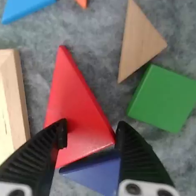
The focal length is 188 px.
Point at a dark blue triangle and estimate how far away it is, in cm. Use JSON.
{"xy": [97, 175], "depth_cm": 13.5}
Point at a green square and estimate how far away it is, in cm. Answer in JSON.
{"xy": [164, 98], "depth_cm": 11.6}
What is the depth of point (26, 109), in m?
0.134
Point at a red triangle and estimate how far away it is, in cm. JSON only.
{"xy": [72, 109], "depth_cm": 12.8}
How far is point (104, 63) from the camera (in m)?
0.122
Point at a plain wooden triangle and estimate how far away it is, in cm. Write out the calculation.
Position in the image: (139, 38)
Edge pixels: (122, 39), (166, 45)
Apparent size = sqrt((166 - 122)^2 + (45 - 39)^2) = 44 px
True size ≈ 2.5 cm
Distance = focal length * true size / apparent size = 188 * 2.5 / 44 = 10.7 cm
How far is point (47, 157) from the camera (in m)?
0.093
